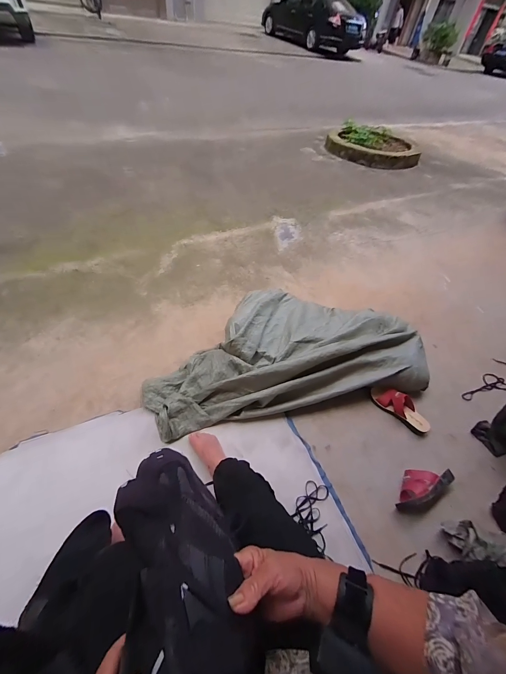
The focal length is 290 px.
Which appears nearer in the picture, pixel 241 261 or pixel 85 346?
pixel 85 346

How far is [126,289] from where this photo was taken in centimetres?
144.3

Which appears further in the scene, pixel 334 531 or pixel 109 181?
pixel 109 181

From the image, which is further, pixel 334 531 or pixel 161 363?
pixel 161 363

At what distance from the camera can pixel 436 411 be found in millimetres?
1149

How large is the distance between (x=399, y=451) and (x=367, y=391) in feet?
0.770

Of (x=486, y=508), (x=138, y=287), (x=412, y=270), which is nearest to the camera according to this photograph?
(x=486, y=508)

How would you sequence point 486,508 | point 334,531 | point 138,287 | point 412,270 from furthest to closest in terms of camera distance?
point 412,270 > point 138,287 > point 486,508 > point 334,531

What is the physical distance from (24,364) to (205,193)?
192.3 cm

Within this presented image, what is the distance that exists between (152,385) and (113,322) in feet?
1.349

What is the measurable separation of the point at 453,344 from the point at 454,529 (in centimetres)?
89.0

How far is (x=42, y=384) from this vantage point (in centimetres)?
103.4

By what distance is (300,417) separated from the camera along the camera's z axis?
1069 mm

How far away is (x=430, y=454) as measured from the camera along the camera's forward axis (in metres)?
1.045

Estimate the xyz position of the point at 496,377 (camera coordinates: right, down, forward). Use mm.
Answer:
(1095, 184, 1317)

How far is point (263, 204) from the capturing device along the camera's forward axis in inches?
92.42

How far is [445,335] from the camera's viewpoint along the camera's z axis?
1465 millimetres

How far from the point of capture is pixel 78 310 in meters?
1.316

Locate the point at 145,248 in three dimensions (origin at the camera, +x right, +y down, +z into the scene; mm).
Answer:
(-640, -531, 1742)

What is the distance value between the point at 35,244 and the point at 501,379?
8.226 ft

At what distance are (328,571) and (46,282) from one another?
1.667 metres

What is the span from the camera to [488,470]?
103.7 cm

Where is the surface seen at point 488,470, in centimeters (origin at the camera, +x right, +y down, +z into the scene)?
(83.6, 47.5, 103.6)
